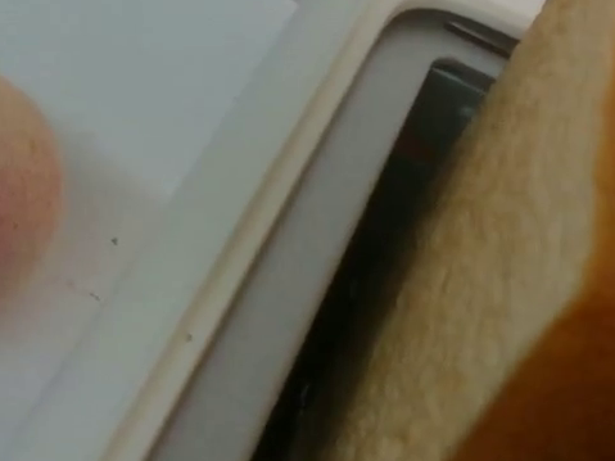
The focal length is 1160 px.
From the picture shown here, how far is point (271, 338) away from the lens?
0.15 metres

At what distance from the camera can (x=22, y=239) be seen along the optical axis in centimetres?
30.6

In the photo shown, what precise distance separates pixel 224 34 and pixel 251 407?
13.27 inches

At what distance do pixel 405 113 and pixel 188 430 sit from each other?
79 millimetres

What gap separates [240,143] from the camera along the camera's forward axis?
186 mm

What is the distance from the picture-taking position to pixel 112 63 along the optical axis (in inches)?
16.98

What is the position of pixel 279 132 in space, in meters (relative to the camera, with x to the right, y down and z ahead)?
(-0.004, -0.015, 0.184)

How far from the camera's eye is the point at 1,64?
41.0 centimetres

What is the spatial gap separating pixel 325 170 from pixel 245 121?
0.02 metres

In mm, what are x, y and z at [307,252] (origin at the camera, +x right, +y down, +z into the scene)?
(0, 3, 166)

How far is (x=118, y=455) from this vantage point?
13.2 centimetres

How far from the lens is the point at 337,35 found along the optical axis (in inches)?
8.03

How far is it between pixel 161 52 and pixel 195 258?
0.968 ft

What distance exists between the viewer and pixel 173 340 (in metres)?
0.15

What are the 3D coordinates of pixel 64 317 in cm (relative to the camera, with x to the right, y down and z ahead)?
(-7.4, 2.6, 34.9)

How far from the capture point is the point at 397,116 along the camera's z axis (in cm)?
19.5
